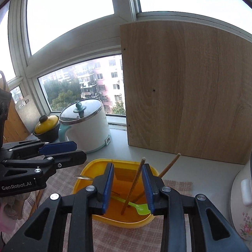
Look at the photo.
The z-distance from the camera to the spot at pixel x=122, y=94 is 500 mm.
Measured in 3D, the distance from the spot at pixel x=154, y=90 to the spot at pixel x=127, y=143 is 217 mm.
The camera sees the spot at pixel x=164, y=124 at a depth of 346 mm.
